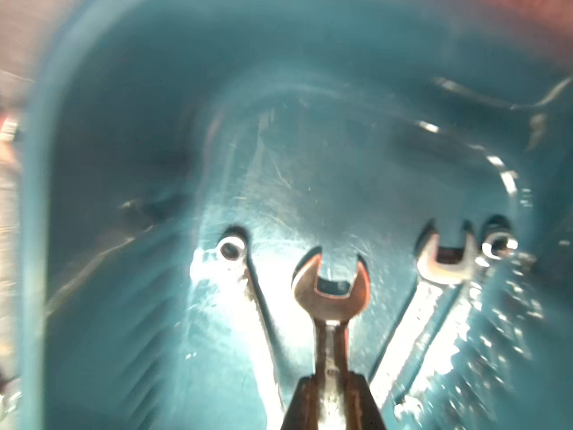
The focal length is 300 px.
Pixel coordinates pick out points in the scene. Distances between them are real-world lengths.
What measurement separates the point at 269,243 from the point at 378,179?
54 mm

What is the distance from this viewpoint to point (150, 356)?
14.7 cm

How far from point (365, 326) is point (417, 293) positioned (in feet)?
0.099

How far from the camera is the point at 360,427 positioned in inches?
2.67

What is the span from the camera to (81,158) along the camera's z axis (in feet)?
0.267

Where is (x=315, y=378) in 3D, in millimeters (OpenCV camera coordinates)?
(9, 47, 90)

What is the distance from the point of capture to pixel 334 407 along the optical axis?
85 millimetres

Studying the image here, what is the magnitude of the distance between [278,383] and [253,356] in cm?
2.1

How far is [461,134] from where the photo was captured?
0.369 ft

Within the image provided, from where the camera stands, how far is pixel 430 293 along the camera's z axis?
133 mm

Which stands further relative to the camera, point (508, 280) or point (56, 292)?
point (508, 280)

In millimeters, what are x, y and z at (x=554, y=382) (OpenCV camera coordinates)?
(91, 53, 87)

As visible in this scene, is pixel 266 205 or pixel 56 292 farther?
pixel 266 205

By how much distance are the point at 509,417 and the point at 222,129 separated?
5.97 inches

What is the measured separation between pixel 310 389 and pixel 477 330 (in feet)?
0.301

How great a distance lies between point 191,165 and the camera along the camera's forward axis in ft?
0.410

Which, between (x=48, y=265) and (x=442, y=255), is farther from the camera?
(x=442, y=255)

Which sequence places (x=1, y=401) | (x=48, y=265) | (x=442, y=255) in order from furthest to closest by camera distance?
(x=1, y=401)
(x=442, y=255)
(x=48, y=265)

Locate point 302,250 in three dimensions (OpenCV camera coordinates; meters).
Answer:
(0.008, 0.015, 0.136)

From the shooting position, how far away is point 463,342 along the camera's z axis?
13.1 cm

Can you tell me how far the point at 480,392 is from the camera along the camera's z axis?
0.116 m

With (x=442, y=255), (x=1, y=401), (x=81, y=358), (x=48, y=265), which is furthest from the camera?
(x=1, y=401)
